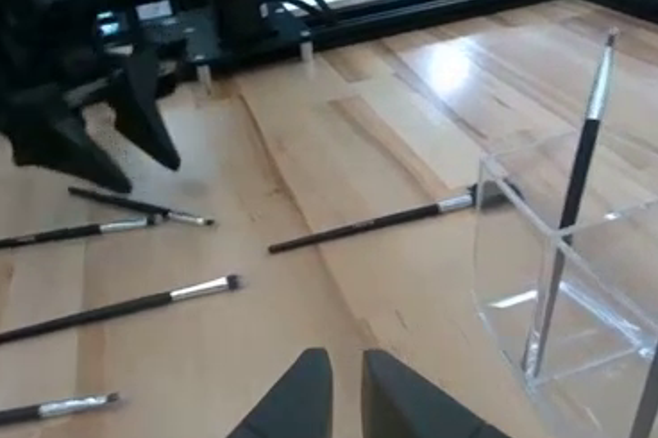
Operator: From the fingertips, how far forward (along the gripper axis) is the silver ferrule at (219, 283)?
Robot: Something like 0.202 meters.
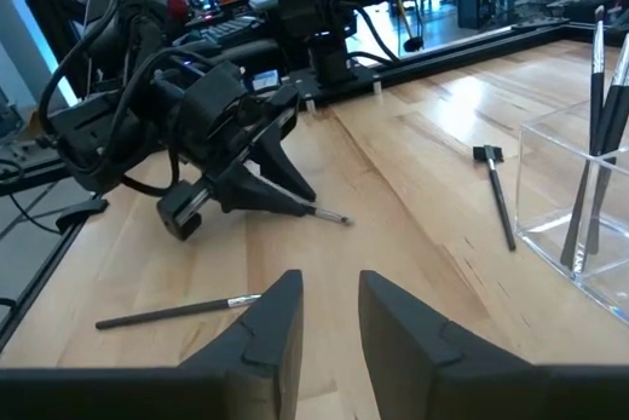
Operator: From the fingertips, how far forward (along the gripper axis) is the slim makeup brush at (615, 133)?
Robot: Something like 0.125 meters.
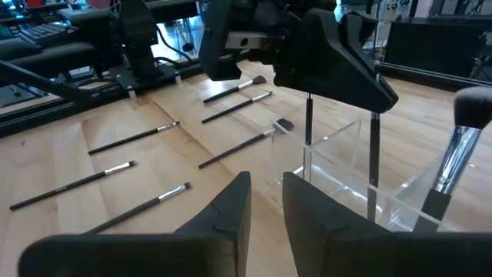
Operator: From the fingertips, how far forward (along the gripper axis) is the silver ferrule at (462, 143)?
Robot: Something like 0.067 meters.
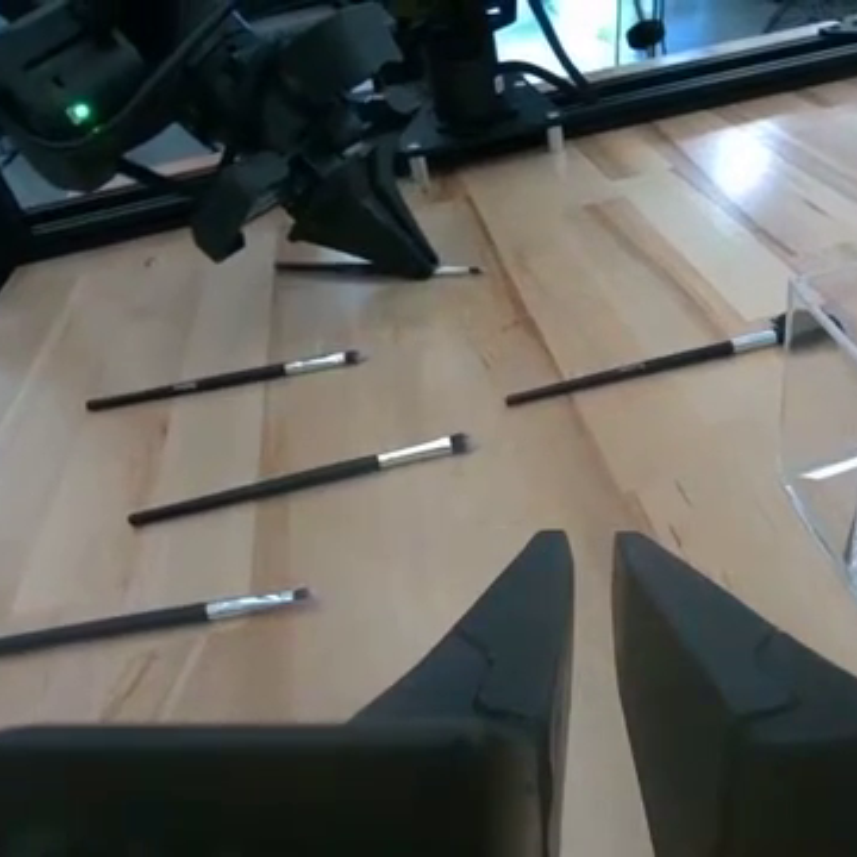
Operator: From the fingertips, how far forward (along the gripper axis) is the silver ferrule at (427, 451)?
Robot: Something like 0.202 meters.
